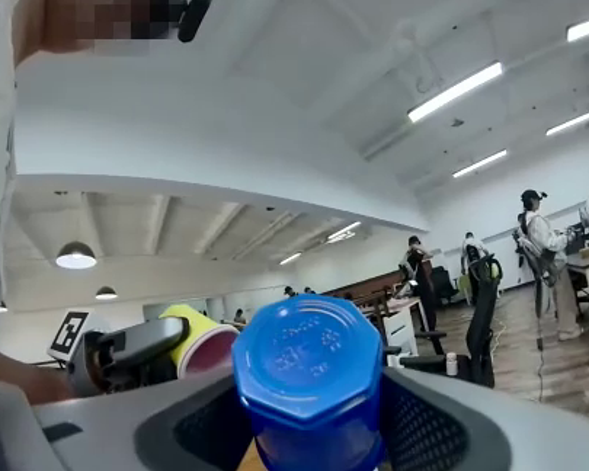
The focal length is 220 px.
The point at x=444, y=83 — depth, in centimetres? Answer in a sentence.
From the lens, the point at x=444, y=83 is about 249.1 centimetres away.

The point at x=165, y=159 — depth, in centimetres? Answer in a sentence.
From the lens, the point at x=165, y=159 is about 159.9 centimetres away.

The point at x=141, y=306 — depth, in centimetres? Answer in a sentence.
From the lens, the point at x=141, y=306 is about 582.5 centimetres away.

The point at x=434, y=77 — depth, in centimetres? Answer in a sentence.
From the lens, the point at x=434, y=77 is about 244.2 centimetres away.

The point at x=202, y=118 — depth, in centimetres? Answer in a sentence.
From the lens, the point at x=202, y=118 is about 198.4 centimetres away.

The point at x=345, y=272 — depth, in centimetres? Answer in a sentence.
From the lens, the point at x=345, y=272 is about 661.6 centimetres away.

